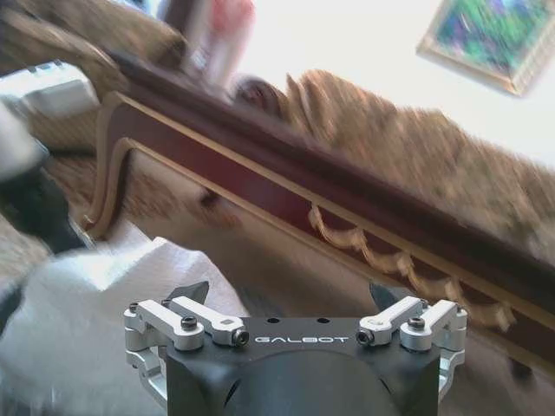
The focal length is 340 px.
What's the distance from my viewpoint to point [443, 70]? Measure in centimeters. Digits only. 174.7
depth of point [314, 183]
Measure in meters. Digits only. 0.643
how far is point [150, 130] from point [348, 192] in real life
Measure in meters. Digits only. 0.467
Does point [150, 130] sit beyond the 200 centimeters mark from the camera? Nope
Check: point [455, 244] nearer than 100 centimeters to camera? Yep
